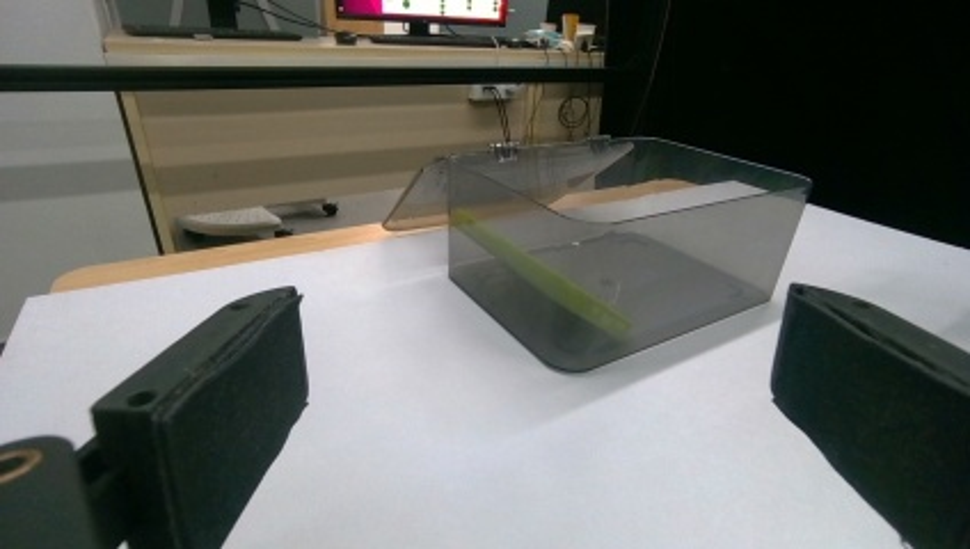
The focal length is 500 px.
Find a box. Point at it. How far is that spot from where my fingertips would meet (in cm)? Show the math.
Where the fingertips would meet: pixel (528, 307), depth ≈ 11.4 cm
Box: pixel (621, 234), depth ≈ 26.5 cm
Forward = object depth − fingertip depth = 26.5 − 11.4 = 15.1 cm
Right of the fingertips ≈ 6.3 cm
Down from the fingertips ≈ -2.9 cm
Total distance = √(forward² + right² + down²) = √(15.1² + 6.3² + (-2.9)²) = 16.6 cm
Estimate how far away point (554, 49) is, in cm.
174.9
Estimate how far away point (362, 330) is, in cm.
33.4
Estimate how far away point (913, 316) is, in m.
0.386
